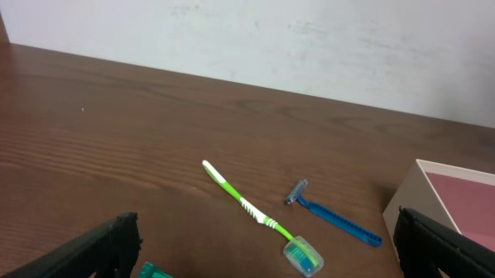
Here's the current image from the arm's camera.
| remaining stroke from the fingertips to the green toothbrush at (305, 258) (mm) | 106 |
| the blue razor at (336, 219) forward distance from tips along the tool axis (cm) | 17 |
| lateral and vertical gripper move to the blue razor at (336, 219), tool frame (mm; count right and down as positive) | +88, +163 |
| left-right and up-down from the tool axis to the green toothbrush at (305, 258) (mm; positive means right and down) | +42, +153 |
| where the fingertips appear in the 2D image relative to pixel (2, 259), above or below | above |
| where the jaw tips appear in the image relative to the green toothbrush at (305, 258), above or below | above |
